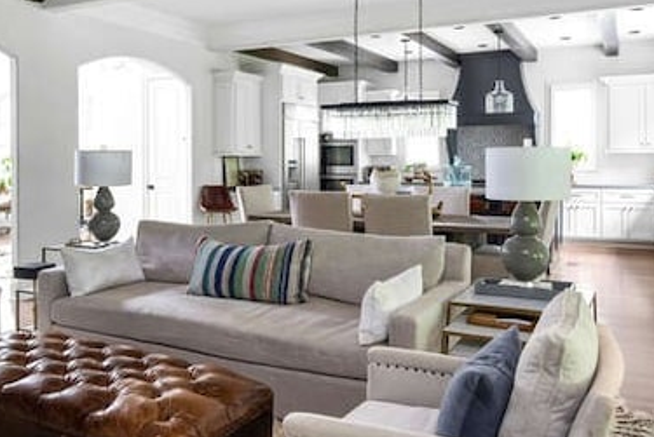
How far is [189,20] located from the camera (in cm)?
728

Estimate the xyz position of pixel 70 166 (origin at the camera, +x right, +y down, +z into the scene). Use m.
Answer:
(-2.36, -0.48, 6.02)

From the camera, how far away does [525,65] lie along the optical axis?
978cm

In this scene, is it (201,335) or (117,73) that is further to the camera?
(117,73)

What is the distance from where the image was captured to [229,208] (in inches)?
306

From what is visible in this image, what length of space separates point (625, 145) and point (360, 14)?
4691 mm

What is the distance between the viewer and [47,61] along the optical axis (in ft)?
18.8

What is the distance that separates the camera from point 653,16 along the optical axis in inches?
292

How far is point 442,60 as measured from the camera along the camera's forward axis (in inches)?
378

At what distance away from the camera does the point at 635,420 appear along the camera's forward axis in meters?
3.18

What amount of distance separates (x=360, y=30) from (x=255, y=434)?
197 inches

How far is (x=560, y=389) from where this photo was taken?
1631 millimetres

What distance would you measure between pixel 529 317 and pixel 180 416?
1697 mm

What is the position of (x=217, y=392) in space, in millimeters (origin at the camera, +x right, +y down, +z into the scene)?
(-390, 611, 2386)

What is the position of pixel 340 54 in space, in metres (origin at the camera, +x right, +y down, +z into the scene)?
(0.19, -2.22, 8.88)

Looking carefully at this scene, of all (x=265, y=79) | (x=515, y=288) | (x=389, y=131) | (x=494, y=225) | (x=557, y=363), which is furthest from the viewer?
(x=265, y=79)

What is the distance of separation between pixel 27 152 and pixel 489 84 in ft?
21.6

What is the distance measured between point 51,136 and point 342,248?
344 centimetres

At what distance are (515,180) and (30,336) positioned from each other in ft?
7.63

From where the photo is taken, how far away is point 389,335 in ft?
9.63

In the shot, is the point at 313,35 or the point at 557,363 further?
the point at 313,35

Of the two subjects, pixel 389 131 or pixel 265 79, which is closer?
pixel 389 131

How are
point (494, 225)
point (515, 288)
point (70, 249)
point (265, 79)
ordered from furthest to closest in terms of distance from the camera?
1. point (265, 79)
2. point (494, 225)
3. point (70, 249)
4. point (515, 288)
